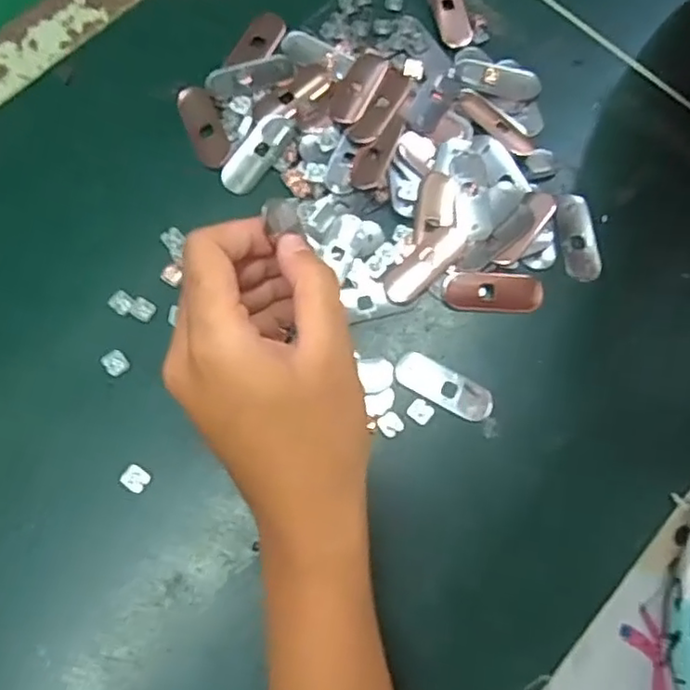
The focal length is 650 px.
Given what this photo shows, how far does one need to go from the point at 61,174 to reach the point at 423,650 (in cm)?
29.7

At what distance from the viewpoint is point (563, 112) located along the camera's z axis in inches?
14.37

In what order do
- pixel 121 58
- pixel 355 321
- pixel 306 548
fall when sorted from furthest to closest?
1. pixel 121 58
2. pixel 355 321
3. pixel 306 548

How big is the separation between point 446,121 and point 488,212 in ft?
0.195

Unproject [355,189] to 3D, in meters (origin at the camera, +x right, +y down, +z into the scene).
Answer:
(0.005, -0.081, 0.341)

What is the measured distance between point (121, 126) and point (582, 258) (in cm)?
25.9

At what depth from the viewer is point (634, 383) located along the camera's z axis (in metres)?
0.325

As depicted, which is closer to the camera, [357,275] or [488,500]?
[488,500]

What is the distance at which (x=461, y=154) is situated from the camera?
344 millimetres

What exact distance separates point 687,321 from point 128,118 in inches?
12.48

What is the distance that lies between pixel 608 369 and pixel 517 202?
98 millimetres

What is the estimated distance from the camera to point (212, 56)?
1.207 feet

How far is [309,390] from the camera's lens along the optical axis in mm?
237

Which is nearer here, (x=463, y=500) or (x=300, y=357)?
(x=300, y=357)

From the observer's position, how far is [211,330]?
0.228 m

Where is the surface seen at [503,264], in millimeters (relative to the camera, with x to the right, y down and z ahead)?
(81, -41, 333)

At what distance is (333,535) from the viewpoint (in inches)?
9.23

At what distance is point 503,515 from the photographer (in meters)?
0.297

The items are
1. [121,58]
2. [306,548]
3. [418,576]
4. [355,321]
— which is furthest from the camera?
[121,58]

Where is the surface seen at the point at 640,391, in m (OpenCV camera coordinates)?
(0.147, 0.023, 0.324)

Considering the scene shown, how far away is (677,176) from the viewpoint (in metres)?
0.360

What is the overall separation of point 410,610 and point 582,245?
20.3cm

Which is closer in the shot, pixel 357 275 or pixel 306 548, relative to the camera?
pixel 306 548
